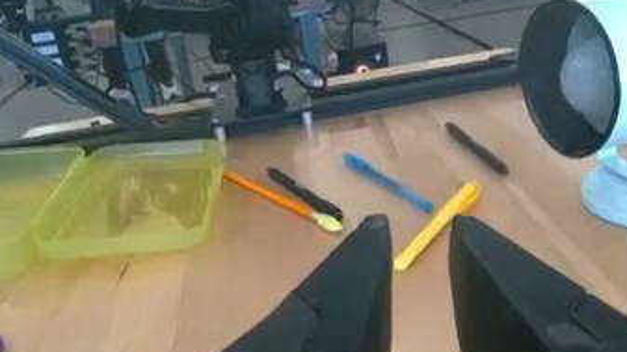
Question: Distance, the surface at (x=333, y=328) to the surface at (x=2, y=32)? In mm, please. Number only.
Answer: 731

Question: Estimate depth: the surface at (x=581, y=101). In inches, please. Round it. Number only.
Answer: 16

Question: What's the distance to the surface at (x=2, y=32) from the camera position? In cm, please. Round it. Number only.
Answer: 69

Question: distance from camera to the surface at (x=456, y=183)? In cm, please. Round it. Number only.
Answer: 53

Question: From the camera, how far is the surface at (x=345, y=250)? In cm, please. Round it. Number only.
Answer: 9

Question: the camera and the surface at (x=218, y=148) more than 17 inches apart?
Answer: yes

